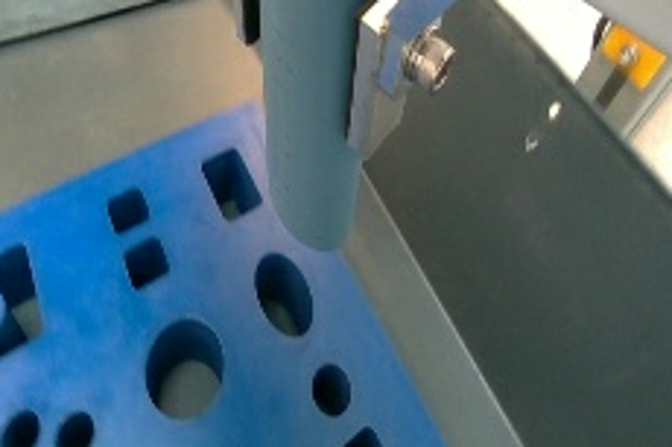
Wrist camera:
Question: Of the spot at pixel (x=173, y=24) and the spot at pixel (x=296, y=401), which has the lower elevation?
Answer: The spot at pixel (x=173, y=24).

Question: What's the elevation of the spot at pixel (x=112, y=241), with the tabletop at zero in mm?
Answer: About 49 mm.

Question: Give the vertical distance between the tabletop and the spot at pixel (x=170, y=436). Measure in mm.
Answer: About 50 mm.

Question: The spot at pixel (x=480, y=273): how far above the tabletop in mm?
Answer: About 38 mm.

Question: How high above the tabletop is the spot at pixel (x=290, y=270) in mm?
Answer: About 41 mm.

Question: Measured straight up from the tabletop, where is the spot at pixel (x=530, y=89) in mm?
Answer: About 127 mm.

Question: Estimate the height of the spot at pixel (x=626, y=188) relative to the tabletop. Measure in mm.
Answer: About 133 mm.

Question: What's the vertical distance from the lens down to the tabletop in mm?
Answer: About 305 mm.

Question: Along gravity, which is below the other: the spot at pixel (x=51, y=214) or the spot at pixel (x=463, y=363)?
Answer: The spot at pixel (x=463, y=363).

